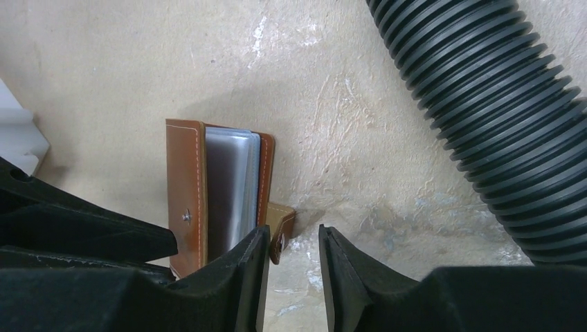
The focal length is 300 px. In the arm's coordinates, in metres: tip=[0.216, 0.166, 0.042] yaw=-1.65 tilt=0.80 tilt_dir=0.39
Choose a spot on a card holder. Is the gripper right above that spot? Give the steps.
Card holder: pixel (188, 197)
Going straight down, the gripper lands at: (318, 209)
Offset right in the image ≈ -0.060 m
Offset up in the image ≈ 0.009 m
Image right, in the arm's axes = (cos(yaw), sin(yaw)) = (cos(-1.65), sin(-1.65)) = (-0.079, -0.997)
Image up, in the arm's axes = (-sin(yaw), cos(yaw)) = (0.997, -0.079)
Move = offset right × image right + offset up × image up = -0.060 × (-0.079, -0.997) + 0.009 × (0.997, -0.079) = (0.014, 0.059) m
Target = tip + move = (0.216, 0.166) + (0.014, 0.059) = (0.230, 0.225) m
Length of the move = √(0.014² + 0.059²) = 0.061 m
Lined up (within 0.02 m)? 0.061 ≥ 0.02, so no
